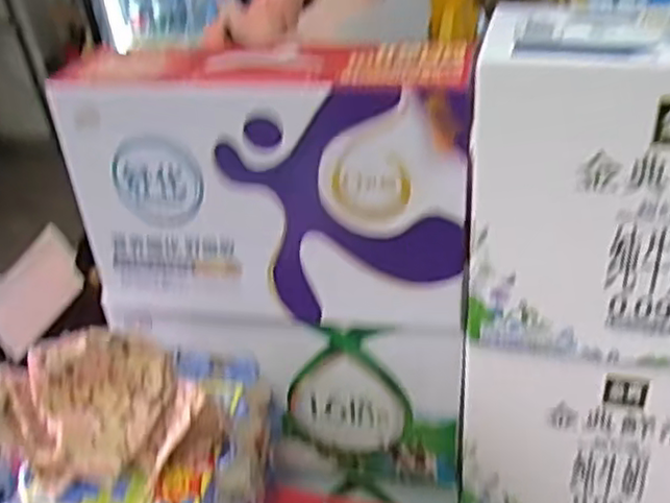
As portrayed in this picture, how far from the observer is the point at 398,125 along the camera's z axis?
1.701ft

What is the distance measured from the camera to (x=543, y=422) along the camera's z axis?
647 mm

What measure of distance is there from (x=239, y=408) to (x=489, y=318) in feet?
0.721

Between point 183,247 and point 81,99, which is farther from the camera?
point 183,247

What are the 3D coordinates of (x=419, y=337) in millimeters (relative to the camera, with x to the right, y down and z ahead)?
(75, 77, 652)

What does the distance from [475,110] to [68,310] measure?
2.220 ft

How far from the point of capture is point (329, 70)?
1.759ft

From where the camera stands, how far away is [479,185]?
0.525 meters

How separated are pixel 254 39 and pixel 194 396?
0.505 meters

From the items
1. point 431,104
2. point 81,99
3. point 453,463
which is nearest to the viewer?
point 431,104

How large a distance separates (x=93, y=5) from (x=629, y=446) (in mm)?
1899

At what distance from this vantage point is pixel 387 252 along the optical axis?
598 mm

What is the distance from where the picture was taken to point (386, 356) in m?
0.656

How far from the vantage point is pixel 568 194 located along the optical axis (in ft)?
1.679

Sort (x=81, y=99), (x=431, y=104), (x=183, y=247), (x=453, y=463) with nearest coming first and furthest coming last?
1. (x=431, y=104)
2. (x=81, y=99)
3. (x=183, y=247)
4. (x=453, y=463)

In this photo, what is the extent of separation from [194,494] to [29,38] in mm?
2134

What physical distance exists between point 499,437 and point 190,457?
287 mm

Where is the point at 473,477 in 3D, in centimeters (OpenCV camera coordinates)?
(13.4, 21.8, 70.4)

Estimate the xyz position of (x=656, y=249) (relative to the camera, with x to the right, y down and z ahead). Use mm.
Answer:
(228, -1, 517)

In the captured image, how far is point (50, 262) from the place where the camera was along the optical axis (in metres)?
0.957

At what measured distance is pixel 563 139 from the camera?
1.610 ft

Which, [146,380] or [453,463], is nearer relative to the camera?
[146,380]

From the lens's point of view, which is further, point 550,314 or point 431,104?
point 550,314
